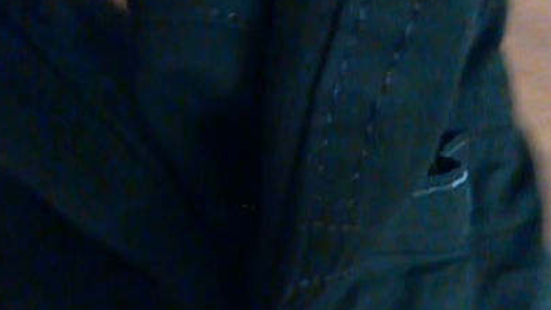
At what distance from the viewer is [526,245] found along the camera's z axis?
289 millimetres

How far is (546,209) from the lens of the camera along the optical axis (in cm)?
29.9

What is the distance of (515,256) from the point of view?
287 millimetres

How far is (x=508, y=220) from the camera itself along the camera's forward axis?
29.5 centimetres
